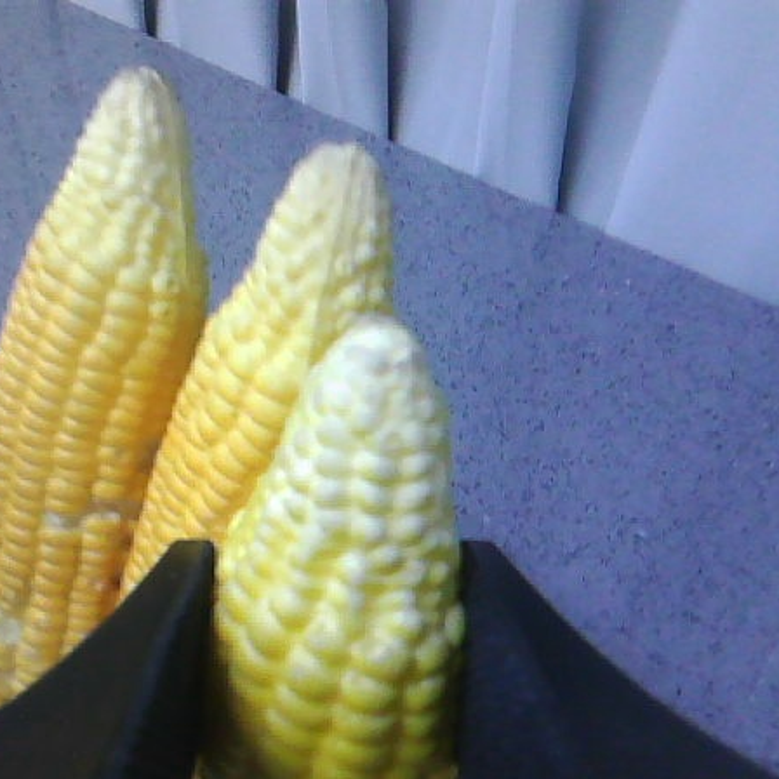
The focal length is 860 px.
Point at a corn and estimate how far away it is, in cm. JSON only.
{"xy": [339, 621], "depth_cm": 10.1}
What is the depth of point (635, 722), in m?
0.076
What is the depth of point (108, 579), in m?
0.193
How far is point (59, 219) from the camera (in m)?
0.172
